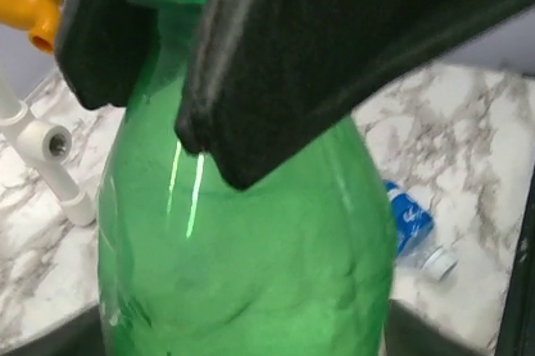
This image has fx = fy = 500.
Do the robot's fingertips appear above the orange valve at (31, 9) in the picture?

no

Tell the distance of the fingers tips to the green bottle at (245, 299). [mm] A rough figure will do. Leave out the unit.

64

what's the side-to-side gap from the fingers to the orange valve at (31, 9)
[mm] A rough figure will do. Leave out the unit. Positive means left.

155

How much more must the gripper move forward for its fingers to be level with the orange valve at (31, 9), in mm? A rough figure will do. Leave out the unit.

254

